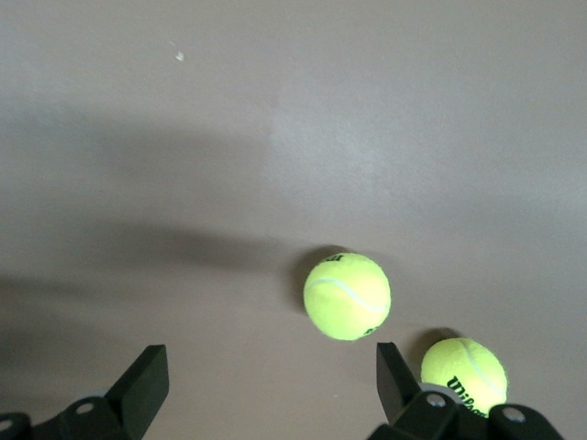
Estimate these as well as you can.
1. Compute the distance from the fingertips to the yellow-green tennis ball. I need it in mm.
approx. 100 mm
